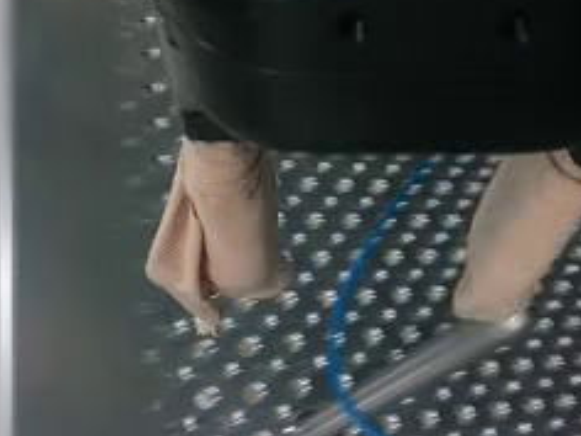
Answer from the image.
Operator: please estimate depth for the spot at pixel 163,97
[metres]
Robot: about 0.371 metres
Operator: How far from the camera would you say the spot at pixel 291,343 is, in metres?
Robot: about 0.334 metres
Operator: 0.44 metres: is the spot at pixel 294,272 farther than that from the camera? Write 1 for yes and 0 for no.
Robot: 0
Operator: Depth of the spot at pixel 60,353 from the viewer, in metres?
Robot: about 0.300 metres
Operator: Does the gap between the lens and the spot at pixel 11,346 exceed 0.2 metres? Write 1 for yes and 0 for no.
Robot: 1
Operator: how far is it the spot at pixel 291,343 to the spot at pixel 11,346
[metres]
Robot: about 0.115 metres
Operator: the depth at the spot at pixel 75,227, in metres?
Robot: about 0.326 metres
